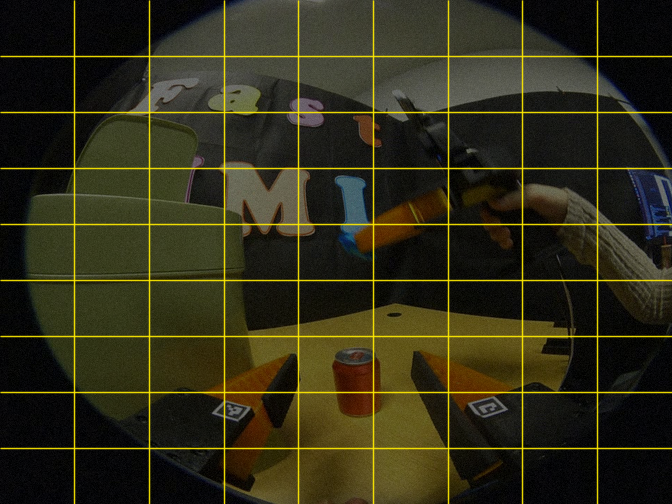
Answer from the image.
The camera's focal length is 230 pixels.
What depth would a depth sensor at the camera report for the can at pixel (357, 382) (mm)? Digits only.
221
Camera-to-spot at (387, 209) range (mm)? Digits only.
1029
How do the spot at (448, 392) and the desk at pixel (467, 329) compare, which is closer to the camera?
spot at (448, 392)
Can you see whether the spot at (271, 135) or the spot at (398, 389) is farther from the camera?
spot at (271, 135)
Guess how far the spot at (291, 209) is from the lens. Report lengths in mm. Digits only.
766
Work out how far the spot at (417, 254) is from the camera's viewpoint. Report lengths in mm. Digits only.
1026
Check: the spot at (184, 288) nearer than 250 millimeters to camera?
yes
